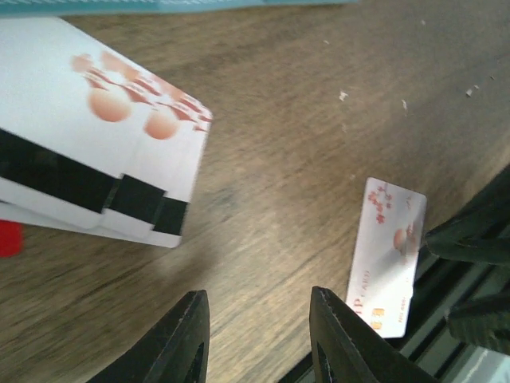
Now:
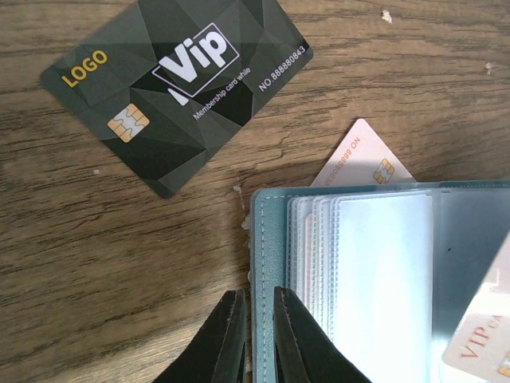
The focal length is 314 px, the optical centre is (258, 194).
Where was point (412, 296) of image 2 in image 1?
out of view
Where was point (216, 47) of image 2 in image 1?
out of view
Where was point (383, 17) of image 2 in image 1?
out of view
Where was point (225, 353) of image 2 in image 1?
on the gripper
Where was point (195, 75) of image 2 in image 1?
out of view
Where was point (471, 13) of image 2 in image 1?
out of view
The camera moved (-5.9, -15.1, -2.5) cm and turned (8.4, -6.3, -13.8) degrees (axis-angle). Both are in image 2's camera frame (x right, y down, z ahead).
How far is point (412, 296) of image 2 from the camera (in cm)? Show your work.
In image 1: out of view, so can't triangulate
Depth ≈ 12.4 cm
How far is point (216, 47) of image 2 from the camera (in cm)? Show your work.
In image 1: out of view, so can't triangulate
Depth ≈ 11.3 cm
